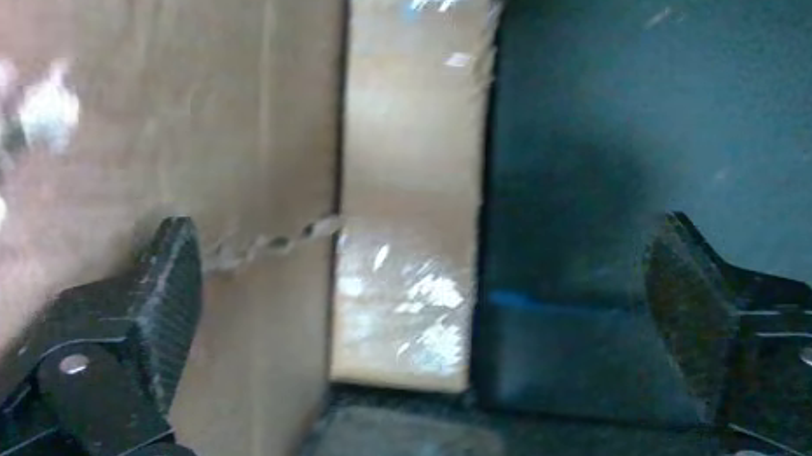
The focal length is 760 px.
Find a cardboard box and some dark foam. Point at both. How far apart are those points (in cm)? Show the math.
Cardboard box: pixel (412, 145), depth: about 29.6 cm
Dark foam: pixel (716, 76), depth: about 30.3 cm
Offset across the image: about 12.5 cm
Depth offset = 30.3 - 29.6 = 0.7 cm
Distance = sqrt(offset across the image^2 + depth offset^2) = sqrt(12.5^2 + 0.7^2) = 12.5 cm
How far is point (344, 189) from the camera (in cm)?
30.3
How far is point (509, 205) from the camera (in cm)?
32.0
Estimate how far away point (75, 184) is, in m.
0.149
